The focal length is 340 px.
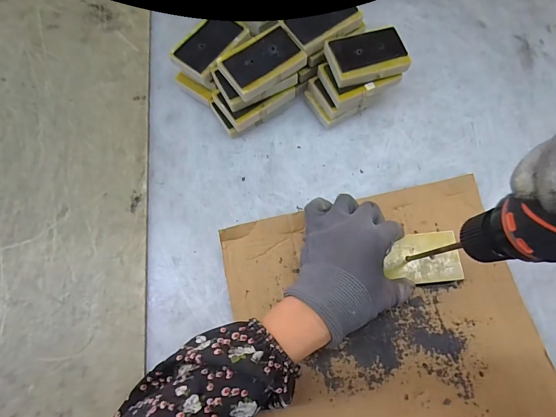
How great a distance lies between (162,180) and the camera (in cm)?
39.1

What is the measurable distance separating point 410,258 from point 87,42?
0.469m

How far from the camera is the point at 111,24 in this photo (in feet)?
1.483

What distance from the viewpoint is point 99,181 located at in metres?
0.385

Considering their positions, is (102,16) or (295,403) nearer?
(295,403)

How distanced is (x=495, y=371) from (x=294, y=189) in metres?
0.269

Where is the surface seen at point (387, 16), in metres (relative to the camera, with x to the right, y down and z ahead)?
(0.147, -0.257, 0.444)

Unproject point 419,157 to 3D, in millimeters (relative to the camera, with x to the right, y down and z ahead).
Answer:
(168, -60, 391)

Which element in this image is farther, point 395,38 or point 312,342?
point 395,38

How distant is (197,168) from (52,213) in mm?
158

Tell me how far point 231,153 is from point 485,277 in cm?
30.9

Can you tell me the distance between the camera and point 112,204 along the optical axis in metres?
0.375

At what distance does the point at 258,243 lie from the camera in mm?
358

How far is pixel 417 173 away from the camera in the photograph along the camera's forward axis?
1.263ft

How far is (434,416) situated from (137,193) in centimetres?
37.2

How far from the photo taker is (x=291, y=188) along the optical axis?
0.383 metres

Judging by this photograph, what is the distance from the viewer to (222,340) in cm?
25.2

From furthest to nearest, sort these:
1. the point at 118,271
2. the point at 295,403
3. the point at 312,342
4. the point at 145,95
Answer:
the point at 145,95
the point at 118,271
the point at 295,403
the point at 312,342

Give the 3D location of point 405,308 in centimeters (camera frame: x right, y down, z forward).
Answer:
(13.0, 10.2, 33.7)

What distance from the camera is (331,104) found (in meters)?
0.374

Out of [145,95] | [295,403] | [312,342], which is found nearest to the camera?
[312,342]

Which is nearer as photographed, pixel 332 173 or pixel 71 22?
pixel 332 173

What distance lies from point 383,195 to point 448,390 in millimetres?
201
